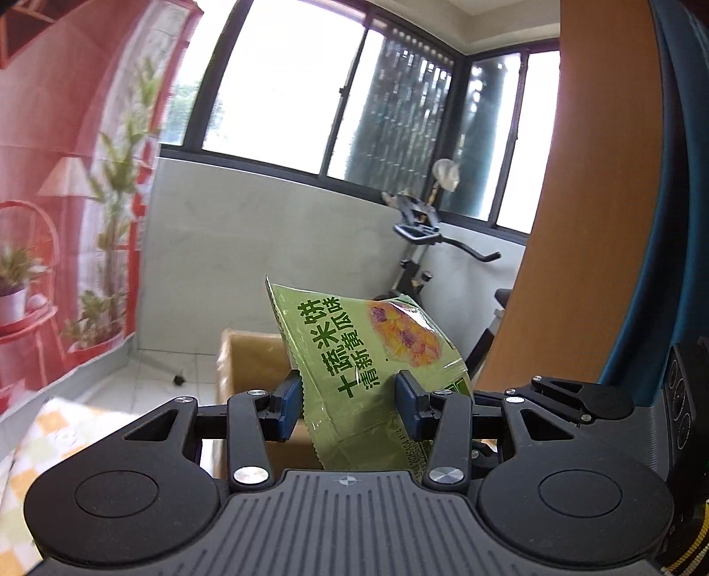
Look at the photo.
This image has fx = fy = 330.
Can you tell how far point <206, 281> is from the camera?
1.449 meters
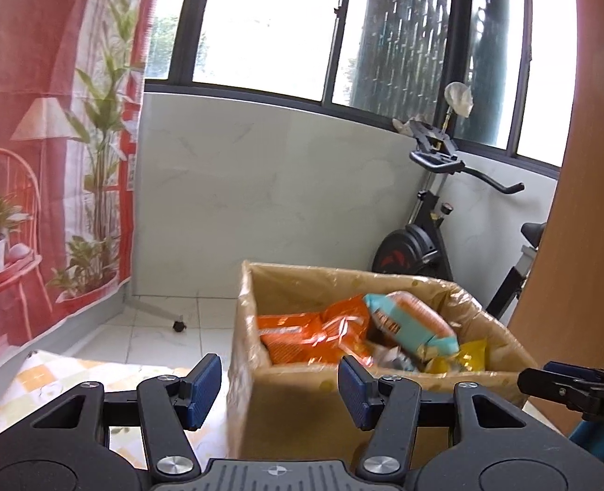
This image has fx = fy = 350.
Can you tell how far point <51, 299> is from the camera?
0.848 meters
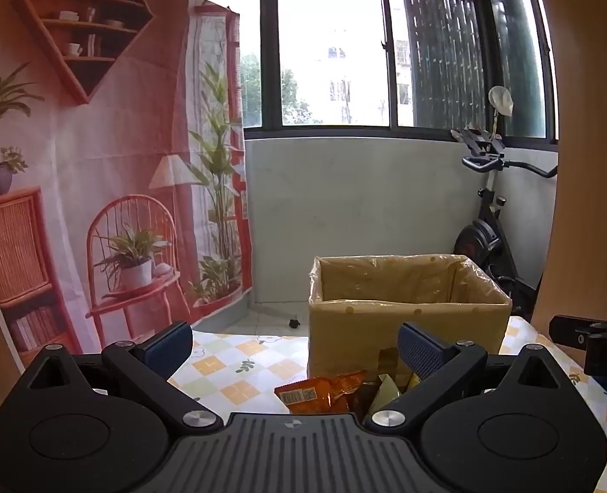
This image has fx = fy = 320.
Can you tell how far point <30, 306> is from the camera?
0.619 meters
